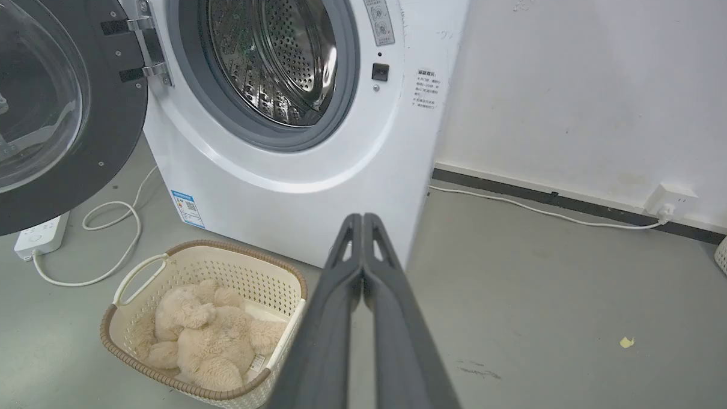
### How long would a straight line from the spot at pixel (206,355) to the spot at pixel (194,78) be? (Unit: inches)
~18.6 in

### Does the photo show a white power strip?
yes

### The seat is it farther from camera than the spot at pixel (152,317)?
no seat visible

